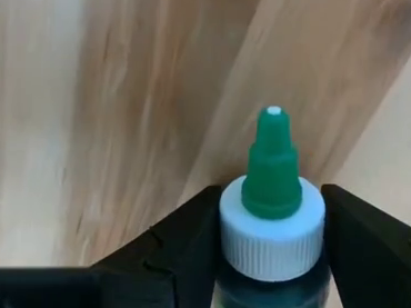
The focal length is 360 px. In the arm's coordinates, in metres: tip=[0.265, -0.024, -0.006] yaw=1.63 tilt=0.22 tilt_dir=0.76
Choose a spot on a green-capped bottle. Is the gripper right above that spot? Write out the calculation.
Green-capped bottle: at (270, 209)
Spot straight below the gripper: (274, 202)
Offset right in the picture ≈ -0.005 m
Offset up in the picture ≈ 0.014 m
Picture right, in the arm's axes = (cos(yaw), sin(yaw)) = (cos(1.63), sin(1.63)) = (-0.059, 0.998)
Picture up, in the arm's axes = (-sin(yaw), cos(yaw)) = (-0.998, -0.059)
Move = offset right × picture right + offset up × picture up = -0.005 × (-0.059, 0.998) + 0.014 × (-0.998, -0.059) = (-0.014, -0.006) m
Goal = tip + move = (0.265, -0.024) + (-0.014, -0.006) = (0.251, -0.030) m
Distance to move = √((-0.014)² + (-0.006)²) = 0.015 m
Lined up (within 0.02 m)? 0.015 < 0.02, so yes
